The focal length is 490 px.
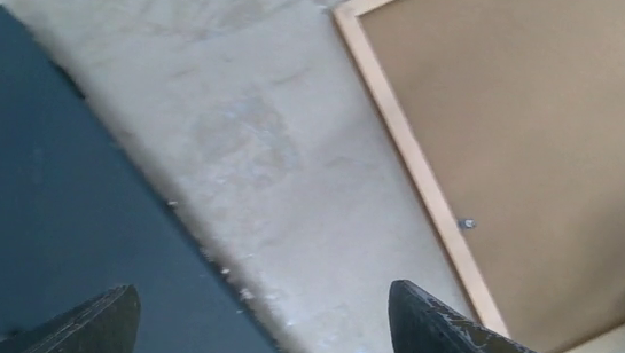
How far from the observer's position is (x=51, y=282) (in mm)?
348

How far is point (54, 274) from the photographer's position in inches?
13.72

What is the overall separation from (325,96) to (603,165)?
0.756 ft

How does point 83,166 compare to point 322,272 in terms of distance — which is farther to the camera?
point 322,272

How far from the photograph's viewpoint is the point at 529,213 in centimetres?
39.8

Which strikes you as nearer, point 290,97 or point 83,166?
point 83,166

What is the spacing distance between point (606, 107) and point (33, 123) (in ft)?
1.479

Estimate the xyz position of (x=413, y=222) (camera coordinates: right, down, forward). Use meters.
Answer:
(0.081, 0.038, 0.402)

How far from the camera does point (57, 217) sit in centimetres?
35.4

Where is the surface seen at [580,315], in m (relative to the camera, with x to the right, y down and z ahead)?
(0.211, 0.110, 0.390)

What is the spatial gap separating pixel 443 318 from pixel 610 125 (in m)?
0.376

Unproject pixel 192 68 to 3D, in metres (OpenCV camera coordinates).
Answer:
(-0.101, -0.090, 0.414)

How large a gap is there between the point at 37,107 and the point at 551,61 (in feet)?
1.339

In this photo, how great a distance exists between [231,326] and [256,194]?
0.358 feet

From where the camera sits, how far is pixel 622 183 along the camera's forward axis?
0.403 meters

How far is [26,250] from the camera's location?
350 millimetres

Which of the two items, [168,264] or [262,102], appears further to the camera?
[262,102]

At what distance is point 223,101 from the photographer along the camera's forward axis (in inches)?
16.18

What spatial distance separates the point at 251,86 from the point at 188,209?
0.114 metres

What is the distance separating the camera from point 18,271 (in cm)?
34.8

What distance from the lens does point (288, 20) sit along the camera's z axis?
1.379 ft
